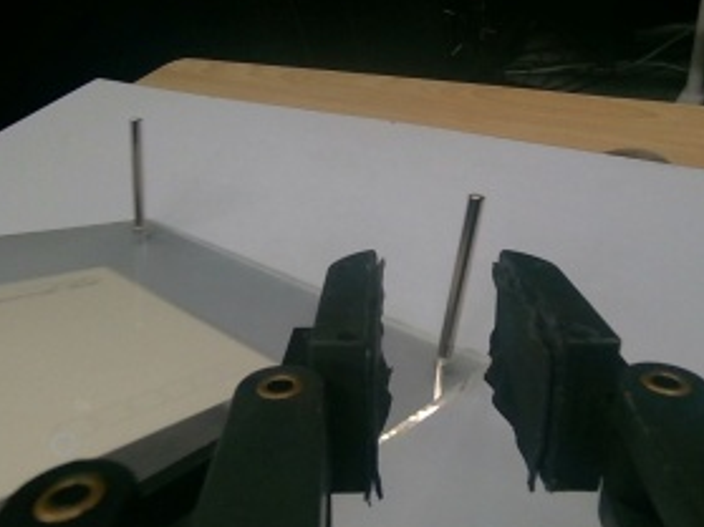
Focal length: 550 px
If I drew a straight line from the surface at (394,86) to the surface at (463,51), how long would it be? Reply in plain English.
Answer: Just about 53 inches.
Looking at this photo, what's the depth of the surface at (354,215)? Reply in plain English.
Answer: I'd say 12 inches.
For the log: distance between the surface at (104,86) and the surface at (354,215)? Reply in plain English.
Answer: It comes to 16 inches.
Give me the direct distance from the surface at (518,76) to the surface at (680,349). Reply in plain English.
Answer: Estimated: 67 inches.
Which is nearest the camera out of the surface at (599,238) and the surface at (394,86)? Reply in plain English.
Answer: Closer: the surface at (599,238)
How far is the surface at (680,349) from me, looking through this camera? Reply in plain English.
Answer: Roughly 8 inches.
